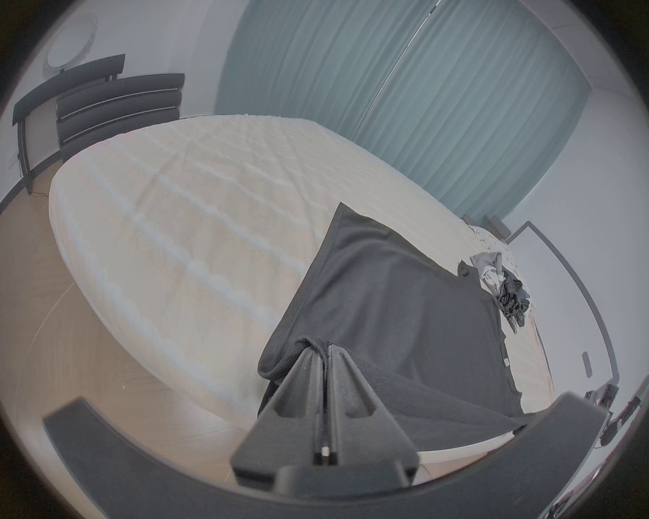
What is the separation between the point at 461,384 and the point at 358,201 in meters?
0.422

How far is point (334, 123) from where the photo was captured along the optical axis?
1.360 m

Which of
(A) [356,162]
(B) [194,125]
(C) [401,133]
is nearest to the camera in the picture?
(B) [194,125]

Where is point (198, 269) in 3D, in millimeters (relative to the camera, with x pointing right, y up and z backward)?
(-126, -10, -153)

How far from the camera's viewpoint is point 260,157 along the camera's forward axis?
0.359 m

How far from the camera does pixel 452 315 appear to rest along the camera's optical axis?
0.275 meters

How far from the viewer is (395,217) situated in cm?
46.7

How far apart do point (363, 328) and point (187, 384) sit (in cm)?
17.5

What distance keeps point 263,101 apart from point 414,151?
1.585 metres

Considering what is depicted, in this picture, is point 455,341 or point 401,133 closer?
point 455,341

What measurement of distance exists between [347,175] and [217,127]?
1.395 feet

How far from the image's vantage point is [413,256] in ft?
1.088

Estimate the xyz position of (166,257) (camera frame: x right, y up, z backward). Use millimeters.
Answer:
(-160, 2, -142)

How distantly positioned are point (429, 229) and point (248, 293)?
23.58 inches

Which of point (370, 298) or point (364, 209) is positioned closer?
point (370, 298)

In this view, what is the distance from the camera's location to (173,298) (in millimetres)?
126

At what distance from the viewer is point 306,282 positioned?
0.656 ft

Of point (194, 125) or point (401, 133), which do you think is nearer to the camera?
point (194, 125)

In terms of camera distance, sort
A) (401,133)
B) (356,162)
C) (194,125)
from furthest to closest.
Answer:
(401,133) > (356,162) > (194,125)

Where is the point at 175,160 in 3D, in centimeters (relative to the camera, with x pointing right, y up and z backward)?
(-26.7, 17.9, -23.1)

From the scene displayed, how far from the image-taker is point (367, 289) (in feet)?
0.734

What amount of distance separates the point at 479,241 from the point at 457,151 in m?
0.833

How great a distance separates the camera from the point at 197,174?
0.766 ft
